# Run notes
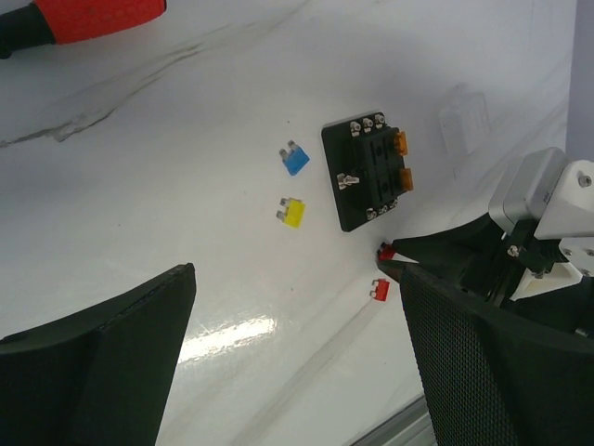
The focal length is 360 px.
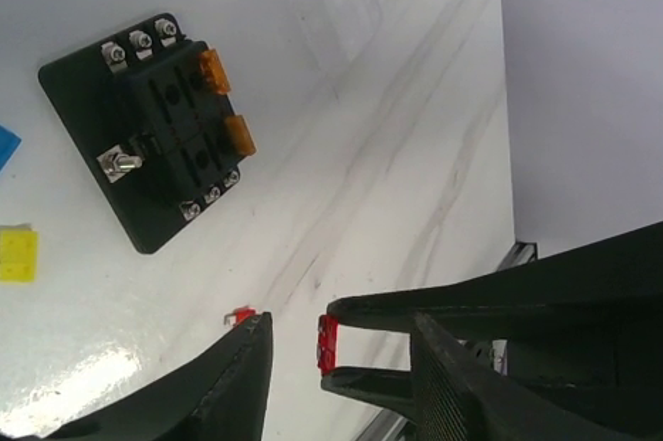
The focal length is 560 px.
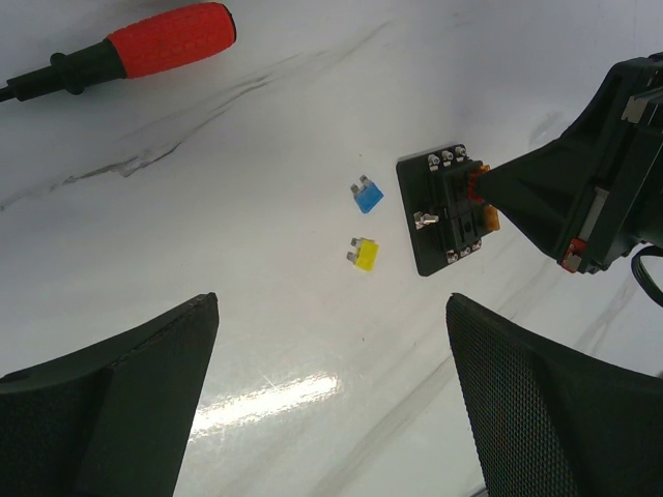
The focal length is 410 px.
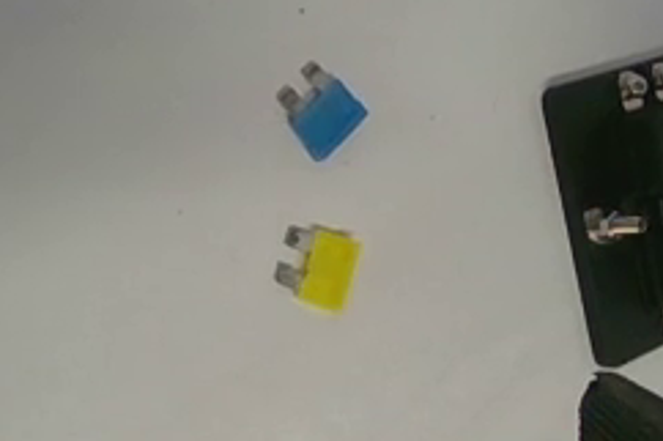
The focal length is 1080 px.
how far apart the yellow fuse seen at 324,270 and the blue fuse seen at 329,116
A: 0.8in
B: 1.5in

B

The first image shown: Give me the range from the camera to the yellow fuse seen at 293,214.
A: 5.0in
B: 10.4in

B

